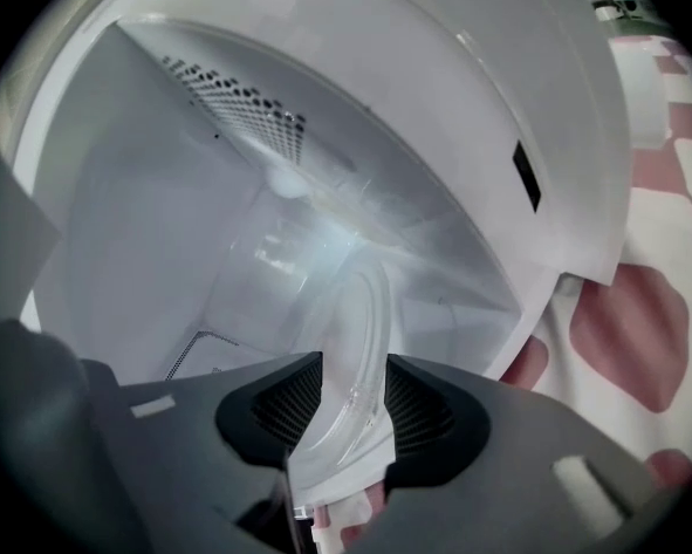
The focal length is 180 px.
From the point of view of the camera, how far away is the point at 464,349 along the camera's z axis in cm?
8.2

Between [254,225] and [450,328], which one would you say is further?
[254,225]

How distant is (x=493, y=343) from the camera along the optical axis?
6.9 cm

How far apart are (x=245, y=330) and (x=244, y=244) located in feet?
0.52

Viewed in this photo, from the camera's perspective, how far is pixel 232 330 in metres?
0.30

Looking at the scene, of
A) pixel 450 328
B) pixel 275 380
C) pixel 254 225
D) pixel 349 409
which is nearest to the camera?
pixel 275 380

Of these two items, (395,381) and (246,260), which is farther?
(246,260)

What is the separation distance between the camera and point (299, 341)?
0.988 feet

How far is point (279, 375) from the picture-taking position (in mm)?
70

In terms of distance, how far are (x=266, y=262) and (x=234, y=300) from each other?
91 mm

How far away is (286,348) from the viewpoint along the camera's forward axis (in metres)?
0.32

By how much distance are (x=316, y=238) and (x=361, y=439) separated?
28.2 cm

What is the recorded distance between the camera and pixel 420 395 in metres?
0.06

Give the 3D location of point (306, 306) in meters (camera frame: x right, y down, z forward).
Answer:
(-0.072, 0.053, 0.316)

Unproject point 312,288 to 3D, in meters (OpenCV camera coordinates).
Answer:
(-0.061, 0.021, 0.313)

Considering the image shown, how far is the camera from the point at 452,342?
91mm

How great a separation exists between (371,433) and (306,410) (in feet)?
0.20

